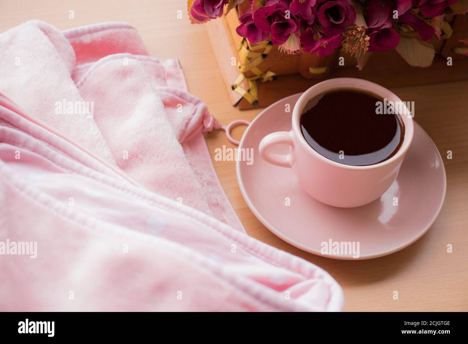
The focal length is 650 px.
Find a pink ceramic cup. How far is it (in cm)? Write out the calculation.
Pixel: (328, 170)
Edges: (262, 139), (399, 169)
Apparent size = √((399 − 262)² + (169 − 139)²) = 140 px
Actual size ≈ 9.5 cm
Distance = focal length × actual size ÷ apparent size = 650 × 9.5 ÷ 140 = 44.1 cm
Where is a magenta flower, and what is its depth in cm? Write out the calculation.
Pixel: (319, 43)
Edges: (300, 40), (340, 45)
Apparent size = √((340 − 300)² + (45 − 40)²) = 40 px
Actual size ≈ 2.8 cm
Distance = focal length × actual size ÷ apparent size = 650 × 2.8 ÷ 40 = 45.5 cm
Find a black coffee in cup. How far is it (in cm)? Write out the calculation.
Pixel: (352, 127)
Edges: (302, 114), (402, 141)
Apparent size = √((402 − 302)² + (141 − 114)²) = 104 px
Actual size ≈ 7.2 cm
Distance = focal length × actual size ÷ apparent size = 650 × 7.2 ÷ 104 = 45.0 cm
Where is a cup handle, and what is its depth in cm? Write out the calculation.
Pixel: (276, 141)
Edges: (274, 132), (278, 166)
Apparent size = √((278 − 274)² + (166 − 132)²) = 34 px
Actual size ≈ 2.4 cm
Distance = focal length × actual size ÷ apparent size = 650 × 2.4 ÷ 34 = 45.9 cm
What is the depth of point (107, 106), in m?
0.50
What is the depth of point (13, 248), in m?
0.39
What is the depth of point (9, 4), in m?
0.59
